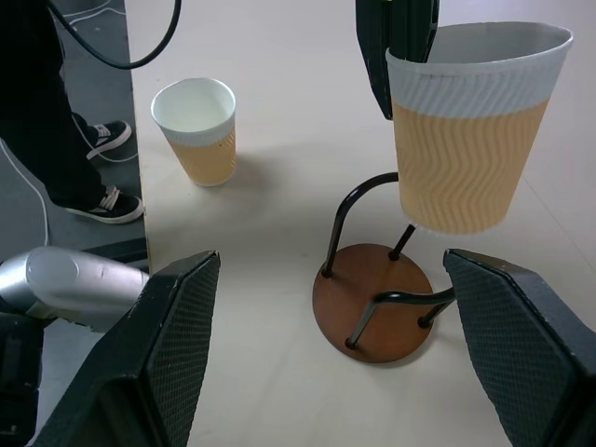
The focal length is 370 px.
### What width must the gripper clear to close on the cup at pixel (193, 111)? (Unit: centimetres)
About 6.1 cm, judging by the image.

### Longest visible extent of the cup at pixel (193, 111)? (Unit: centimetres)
That's around 9.7 cm.

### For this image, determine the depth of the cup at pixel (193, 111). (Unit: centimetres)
35.1 cm from the camera.

